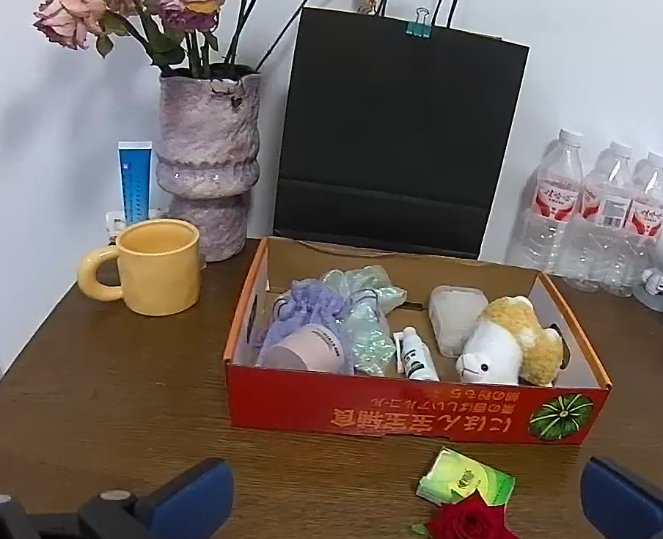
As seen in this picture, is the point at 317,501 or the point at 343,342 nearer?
the point at 317,501

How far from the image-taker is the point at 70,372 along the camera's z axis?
488mm

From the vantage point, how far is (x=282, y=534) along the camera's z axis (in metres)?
0.356

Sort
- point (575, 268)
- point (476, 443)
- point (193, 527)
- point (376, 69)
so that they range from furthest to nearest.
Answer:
point (575, 268)
point (376, 69)
point (476, 443)
point (193, 527)

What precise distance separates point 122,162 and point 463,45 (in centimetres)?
43.2

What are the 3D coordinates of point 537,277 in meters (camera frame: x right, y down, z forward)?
(0.243, 0.007, 0.617)

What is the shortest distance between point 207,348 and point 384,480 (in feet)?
0.759

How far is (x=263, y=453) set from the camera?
1.395ft

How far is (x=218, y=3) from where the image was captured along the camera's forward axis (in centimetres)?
48.4

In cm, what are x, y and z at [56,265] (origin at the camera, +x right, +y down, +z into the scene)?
(-46.5, -1.6, 84.4)

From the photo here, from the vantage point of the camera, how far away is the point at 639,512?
94mm

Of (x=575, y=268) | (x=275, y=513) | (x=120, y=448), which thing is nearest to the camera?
(x=275, y=513)

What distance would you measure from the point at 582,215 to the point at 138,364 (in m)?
0.594

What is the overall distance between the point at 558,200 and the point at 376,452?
43.8cm

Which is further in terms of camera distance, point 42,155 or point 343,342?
point 42,155

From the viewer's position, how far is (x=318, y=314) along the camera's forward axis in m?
0.525

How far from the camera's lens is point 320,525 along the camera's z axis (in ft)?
1.201

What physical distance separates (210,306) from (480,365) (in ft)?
1.019

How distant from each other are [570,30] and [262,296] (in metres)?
0.514

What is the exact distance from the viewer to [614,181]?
683 millimetres

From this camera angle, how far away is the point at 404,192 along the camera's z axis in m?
0.627

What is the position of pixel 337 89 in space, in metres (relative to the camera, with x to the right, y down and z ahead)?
(0.003, -0.198, 0.580)

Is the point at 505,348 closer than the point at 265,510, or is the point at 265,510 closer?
the point at 265,510
